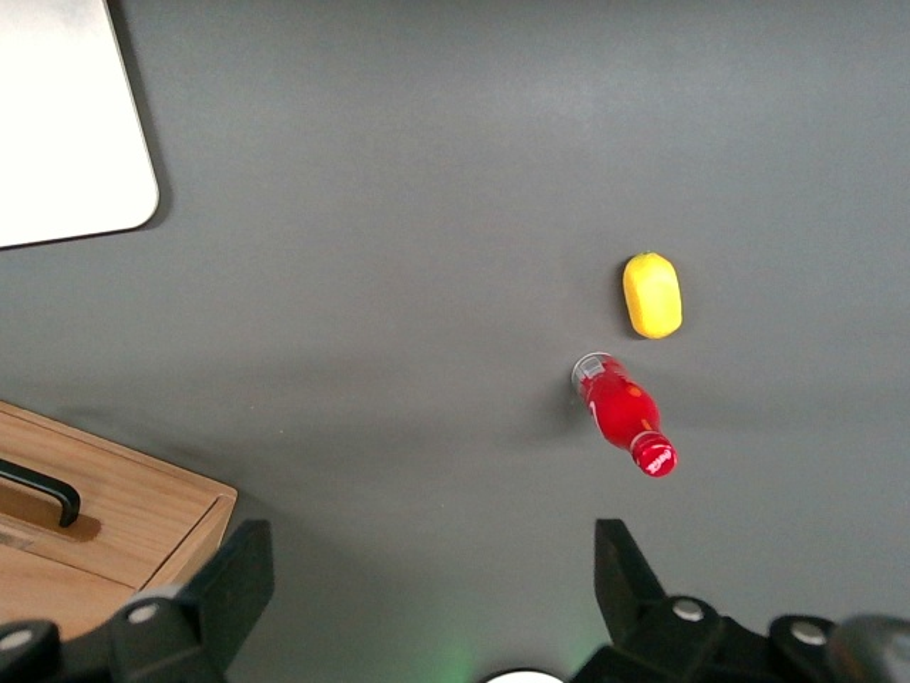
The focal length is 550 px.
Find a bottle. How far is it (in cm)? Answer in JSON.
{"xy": [623, 411], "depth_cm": 43.4}
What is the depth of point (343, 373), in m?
0.556
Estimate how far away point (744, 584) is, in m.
0.627
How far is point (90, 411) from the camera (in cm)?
56.3
